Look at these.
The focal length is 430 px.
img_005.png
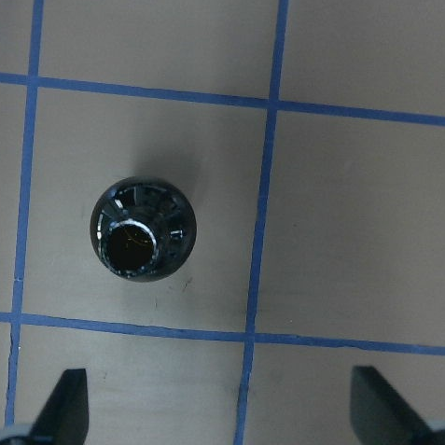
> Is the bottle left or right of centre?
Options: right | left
left
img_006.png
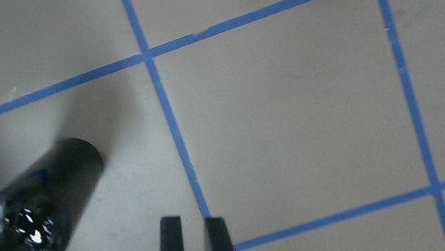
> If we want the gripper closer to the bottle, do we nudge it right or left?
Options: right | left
left
